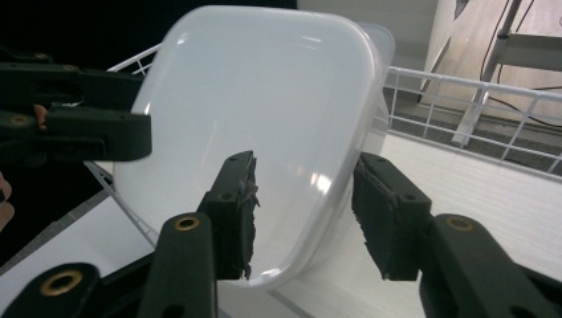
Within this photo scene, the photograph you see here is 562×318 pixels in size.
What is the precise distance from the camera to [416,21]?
1.37 metres

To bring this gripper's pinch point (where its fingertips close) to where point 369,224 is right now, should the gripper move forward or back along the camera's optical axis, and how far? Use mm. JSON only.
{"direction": "back", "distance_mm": 28}

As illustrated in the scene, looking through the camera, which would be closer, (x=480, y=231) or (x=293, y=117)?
(x=480, y=231)

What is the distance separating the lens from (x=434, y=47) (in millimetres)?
1541

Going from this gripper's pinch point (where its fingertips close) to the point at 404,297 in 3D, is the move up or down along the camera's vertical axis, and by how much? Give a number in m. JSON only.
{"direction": "down", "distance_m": 0.061}

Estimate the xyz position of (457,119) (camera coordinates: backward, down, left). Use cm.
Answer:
(-150.2, -20.3, -93.0)

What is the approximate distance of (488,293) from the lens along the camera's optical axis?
0.05 m

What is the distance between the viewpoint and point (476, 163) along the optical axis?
197 mm

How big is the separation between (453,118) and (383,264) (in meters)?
1.71

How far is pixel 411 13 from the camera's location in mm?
1362

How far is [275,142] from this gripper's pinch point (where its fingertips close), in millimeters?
29

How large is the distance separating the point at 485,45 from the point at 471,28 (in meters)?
0.30

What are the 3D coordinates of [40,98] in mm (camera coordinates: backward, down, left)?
(-159, -33, 133)

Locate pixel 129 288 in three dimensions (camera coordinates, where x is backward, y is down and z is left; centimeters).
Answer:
(-6.2, 2.8, 3.3)

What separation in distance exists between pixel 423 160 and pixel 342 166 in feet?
0.42

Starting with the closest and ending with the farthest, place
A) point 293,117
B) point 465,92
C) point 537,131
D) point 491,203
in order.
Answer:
point 293,117, point 491,203, point 537,131, point 465,92

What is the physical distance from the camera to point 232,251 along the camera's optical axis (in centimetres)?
7.2

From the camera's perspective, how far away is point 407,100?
1.68m

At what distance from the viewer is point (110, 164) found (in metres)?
0.24

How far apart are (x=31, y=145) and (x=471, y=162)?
25.0cm

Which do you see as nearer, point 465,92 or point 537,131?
point 537,131

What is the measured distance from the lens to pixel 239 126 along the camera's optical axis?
0.497ft

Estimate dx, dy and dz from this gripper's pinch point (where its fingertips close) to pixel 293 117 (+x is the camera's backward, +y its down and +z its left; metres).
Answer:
(-0.017, -0.025, 0.003)

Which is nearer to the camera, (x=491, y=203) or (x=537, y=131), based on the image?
(x=491, y=203)

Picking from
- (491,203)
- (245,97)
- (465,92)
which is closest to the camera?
(245,97)

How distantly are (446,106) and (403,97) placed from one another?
231 mm

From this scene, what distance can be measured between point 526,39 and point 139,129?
162.3 centimetres
